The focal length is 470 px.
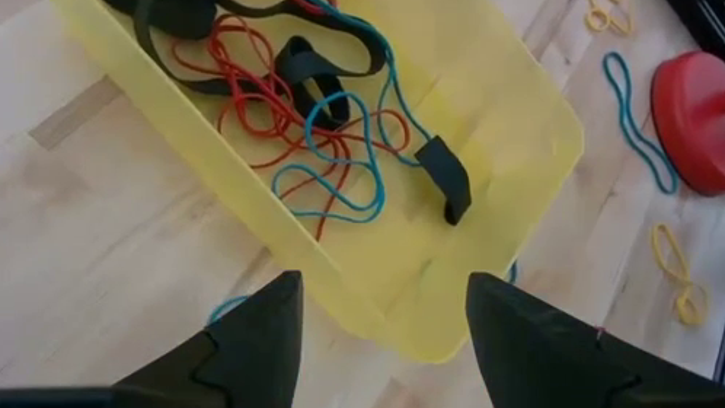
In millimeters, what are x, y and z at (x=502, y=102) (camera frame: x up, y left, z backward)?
(67, -93, -317)

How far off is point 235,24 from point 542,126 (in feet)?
0.649

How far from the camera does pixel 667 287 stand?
0.414m

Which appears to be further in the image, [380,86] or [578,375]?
[380,86]

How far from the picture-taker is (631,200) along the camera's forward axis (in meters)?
0.415

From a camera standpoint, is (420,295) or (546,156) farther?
(546,156)

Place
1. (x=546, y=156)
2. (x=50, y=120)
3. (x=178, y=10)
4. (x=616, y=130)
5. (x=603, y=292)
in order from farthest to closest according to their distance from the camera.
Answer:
1. (x=616, y=130)
2. (x=603, y=292)
3. (x=546, y=156)
4. (x=178, y=10)
5. (x=50, y=120)

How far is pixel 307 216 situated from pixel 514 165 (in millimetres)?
161

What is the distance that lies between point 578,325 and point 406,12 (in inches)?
11.13

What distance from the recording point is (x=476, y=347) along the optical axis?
0.100 m

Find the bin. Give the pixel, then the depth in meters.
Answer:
(494, 111), 0.327 meters

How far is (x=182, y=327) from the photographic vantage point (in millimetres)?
218

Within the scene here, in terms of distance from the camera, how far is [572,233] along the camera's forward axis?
14.51 inches

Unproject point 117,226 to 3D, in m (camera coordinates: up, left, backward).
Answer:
(-0.011, 0.114, -0.213)

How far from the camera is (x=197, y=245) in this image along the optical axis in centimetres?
22.9

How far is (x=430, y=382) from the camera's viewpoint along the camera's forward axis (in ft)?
0.912

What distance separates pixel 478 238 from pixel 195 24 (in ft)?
0.648

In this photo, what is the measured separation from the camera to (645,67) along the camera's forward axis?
472 millimetres
